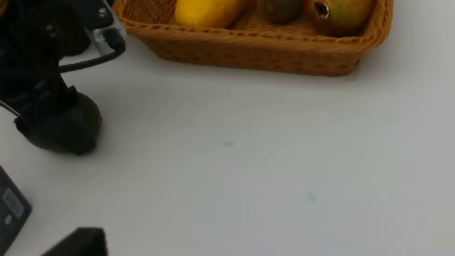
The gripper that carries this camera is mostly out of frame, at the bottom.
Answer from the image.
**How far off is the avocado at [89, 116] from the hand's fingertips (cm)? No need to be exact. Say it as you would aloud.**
Forty-one centimetres.

